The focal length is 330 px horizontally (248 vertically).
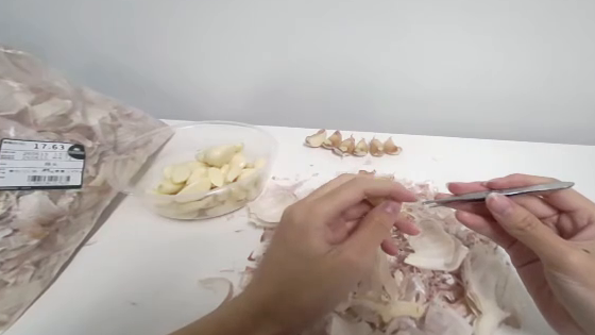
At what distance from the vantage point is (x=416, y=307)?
9.33 inches

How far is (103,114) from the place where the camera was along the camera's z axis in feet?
1.08

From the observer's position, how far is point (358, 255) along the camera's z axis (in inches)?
7.27

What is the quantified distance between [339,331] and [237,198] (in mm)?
160

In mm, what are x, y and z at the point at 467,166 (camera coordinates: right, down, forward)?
(208, 1, 382)

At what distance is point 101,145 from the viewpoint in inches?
12.61

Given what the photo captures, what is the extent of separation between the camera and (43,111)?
0.29 m

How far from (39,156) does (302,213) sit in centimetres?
20.9

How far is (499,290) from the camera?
244mm

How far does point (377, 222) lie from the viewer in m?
0.20

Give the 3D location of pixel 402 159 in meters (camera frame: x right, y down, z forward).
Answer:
(0.129, -0.012, 0.397)

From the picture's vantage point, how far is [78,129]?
1.001 ft

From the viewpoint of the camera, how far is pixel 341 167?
1.284 feet

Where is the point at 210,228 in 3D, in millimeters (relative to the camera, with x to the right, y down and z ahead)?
(-73, 69, 333)
